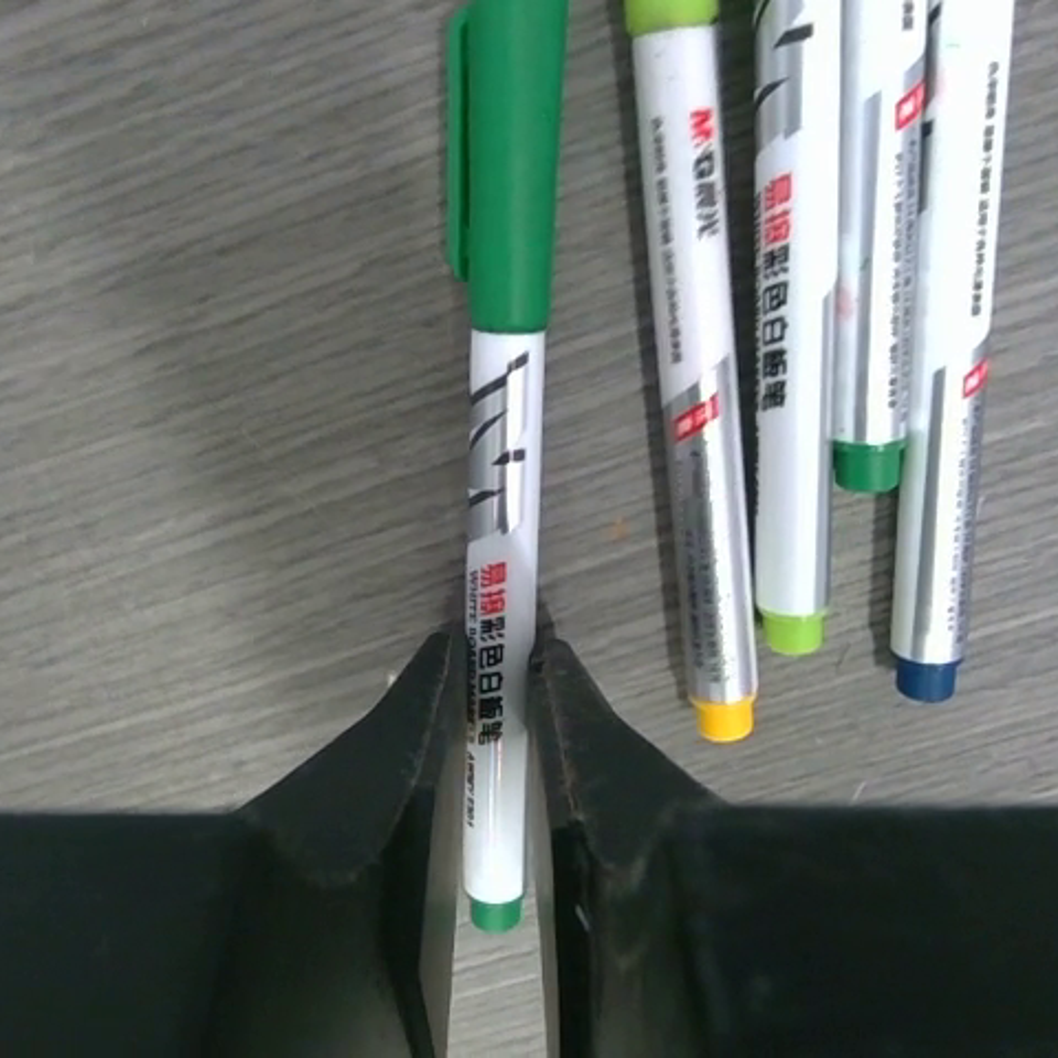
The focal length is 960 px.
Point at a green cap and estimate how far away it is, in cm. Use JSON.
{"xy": [488, 54], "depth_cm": 11.1}
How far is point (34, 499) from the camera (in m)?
0.140
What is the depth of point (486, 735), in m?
0.143
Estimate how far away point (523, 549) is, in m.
0.134
